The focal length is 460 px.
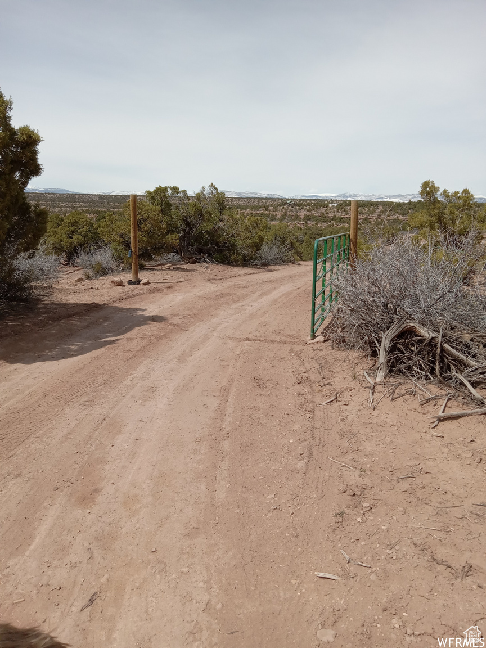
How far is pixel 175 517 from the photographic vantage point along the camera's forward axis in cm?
350

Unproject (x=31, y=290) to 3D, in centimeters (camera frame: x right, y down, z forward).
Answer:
(-502, -80, 1095)

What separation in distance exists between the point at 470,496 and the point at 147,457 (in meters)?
2.73

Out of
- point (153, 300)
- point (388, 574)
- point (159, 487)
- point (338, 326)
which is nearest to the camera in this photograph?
point (388, 574)

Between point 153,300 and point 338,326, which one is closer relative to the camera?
point 338,326

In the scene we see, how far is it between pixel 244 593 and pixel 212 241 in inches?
657

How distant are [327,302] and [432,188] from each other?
553cm

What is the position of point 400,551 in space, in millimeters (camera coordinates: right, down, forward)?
(1055, 1521, 3080)

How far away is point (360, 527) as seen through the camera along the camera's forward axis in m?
3.34

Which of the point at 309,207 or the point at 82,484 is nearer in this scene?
the point at 82,484

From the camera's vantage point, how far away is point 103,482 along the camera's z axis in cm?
390

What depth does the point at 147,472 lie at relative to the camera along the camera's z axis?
404 cm

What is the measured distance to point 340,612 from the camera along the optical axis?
269 centimetres

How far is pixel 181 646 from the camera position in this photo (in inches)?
99.6

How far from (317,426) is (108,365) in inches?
127

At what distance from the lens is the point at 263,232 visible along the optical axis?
19547 millimetres

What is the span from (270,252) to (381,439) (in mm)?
16646

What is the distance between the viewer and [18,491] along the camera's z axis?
377cm

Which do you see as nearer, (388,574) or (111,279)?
(388,574)

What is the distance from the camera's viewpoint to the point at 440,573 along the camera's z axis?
9.41ft

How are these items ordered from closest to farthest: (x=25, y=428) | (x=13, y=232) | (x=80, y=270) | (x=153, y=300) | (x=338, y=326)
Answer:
(x=25, y=428)
(x=338, y=326)
(x=13, y=232)
(x=153, y=300)
(x=80, y=270)

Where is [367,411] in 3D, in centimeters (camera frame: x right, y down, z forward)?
(133, 94, 493)

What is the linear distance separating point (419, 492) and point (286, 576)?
4.36ft
